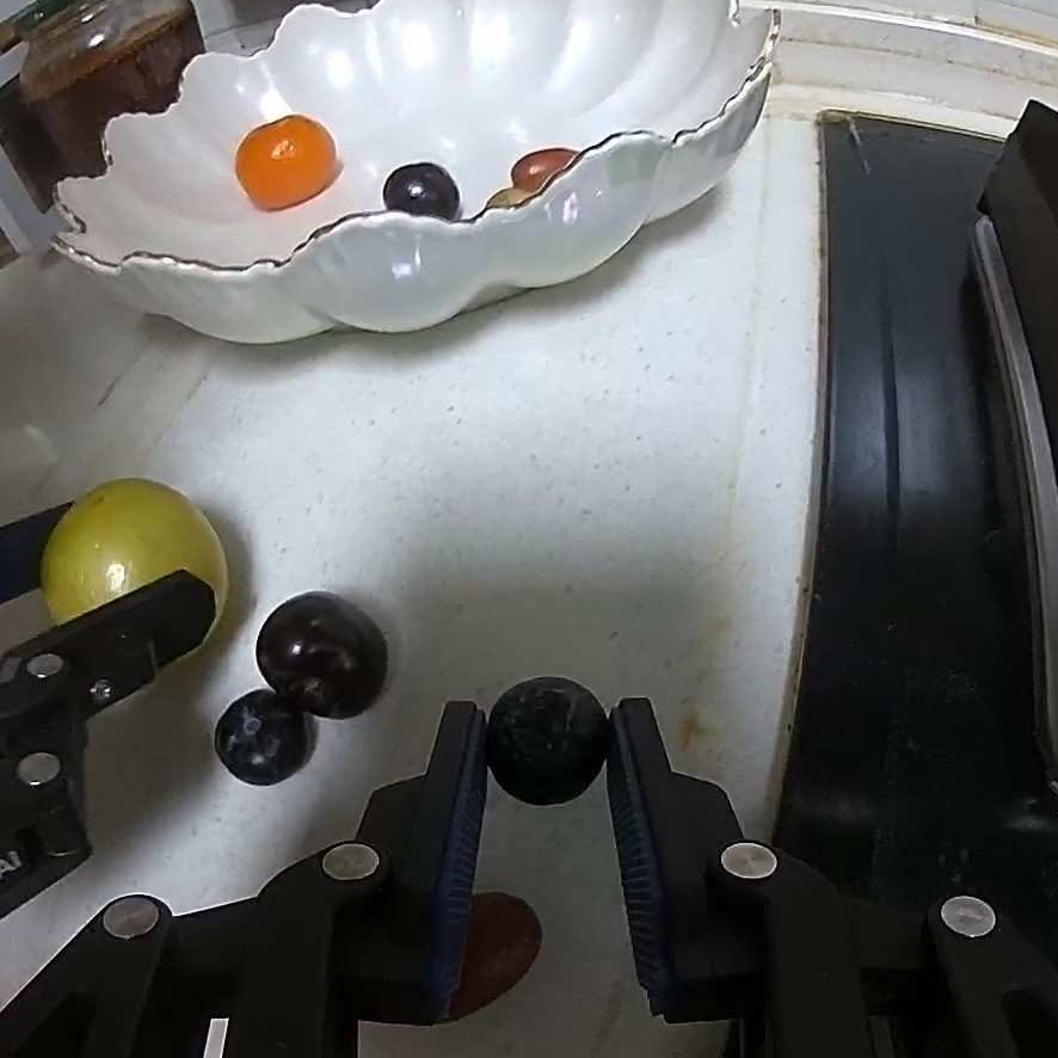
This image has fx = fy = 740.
Question: If a flash went off at the camera, which object would its light reach first, the smaller dark blue fruit @ <418, 189> or the dark round fruit @ <319, 647>?
Answer: the dark round fruit

Question: If you faced the camera, which of your ears, left or right, would be nearer to the dark round fruit @ <319, 647>?
Answer: right

Question: With only the camera's flash lighting them and equally reflective surfaces, which should I tell someone will look dimmer, the smaller dark blue fruit @ <418, 189> or the dark round fruit @ <319, 647>?
Answer: the smaller dark blue fruit

Question: If you slide a sheet of paper down over the printed photo from its top edge, which of the dark round fruit @ <319, 647> or the smaller dark blue fruit @ <418, 189> gets hidden first?
Answer: the smaller dark blue fruit

